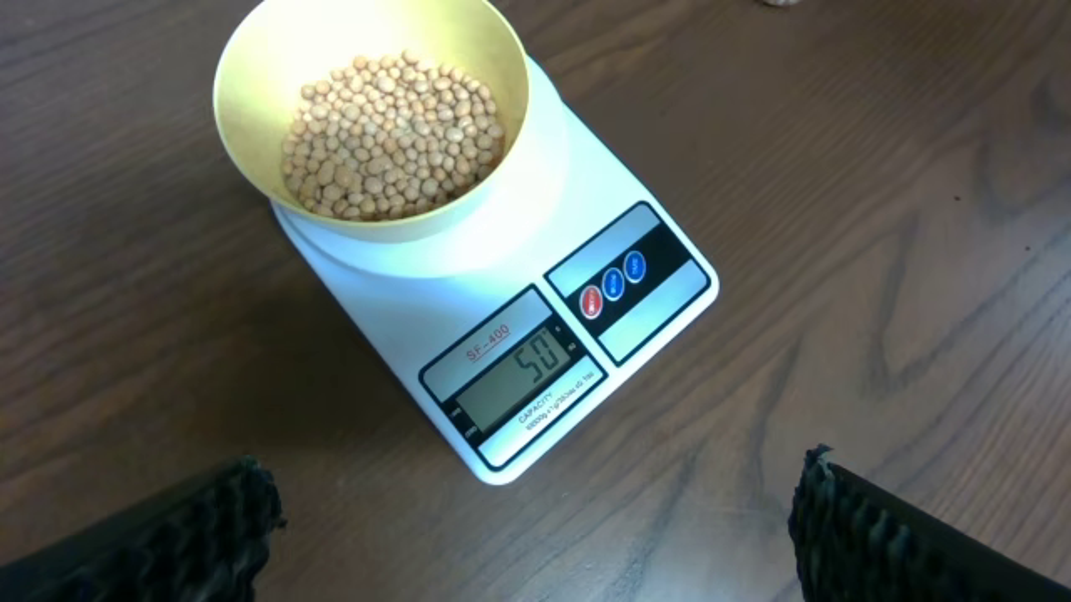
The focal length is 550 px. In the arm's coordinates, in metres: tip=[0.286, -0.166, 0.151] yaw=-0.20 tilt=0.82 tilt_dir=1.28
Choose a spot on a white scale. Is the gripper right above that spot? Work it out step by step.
White scale: at (514, 310)
Where the gripper would land: (503, 501)
Error right in the picture: about 0.002 m
Error up in the picture: about 0.083 m
Picture right, in the arm's axes = (cos(yaw), sin(yaw)) = (cos(-0.20), sin(-0.20)) = (0.980, -0.199)
Picture up, in the arm's axes = (-sin(yaw), cos(yaw)) = (0.199, 0.980)
Move = error right * picture right + error up * picture up = 0.002 * (0.980, -0.199) + 0.083 * (0.199, 0.980) = (0.018, 0.081) m
Goal = tip + move = (0.286, -0.166) + (0.018, 0.081) = (0.304, -0.085) m
Distance to move = sqrt(0.018^2 + 0.081^2) = 0.083 m
Lined up (within 0.02 m)? 0.083 >= 0.02, so no
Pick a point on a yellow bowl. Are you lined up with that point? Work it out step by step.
Yellow bowl: at (298, 39)
Where the gripper would land: (503, 501)
Error right in the picture: about -0.095 m
Error up in the picture: about 0.183 m
Picture right, in the arm's axes = (cos(yaw), sin(yaw)) = (cos(-0.20), sin(-0.20)) = (0.980, -0.199)
Picture up, in the arm's axes = (-sin(yaw), cos(yaw)) = (0.199, 0.980)
Move = error right * picture right + error up * picture up = -0.095 * (0.980, -0.199) + 0.183 * (0.199, 0.980) = (-0.057, 0.198) m
Goal = tip + move = (0.286, -0.166) + (-0.057, 0.198) = (0.229, 0.032) m
Distance to move = sqrt((-0.057)^2 + 0.198^2) = 0.206 m
Lined up (within 0.02 m)? 0.206 >= 0.02, so no
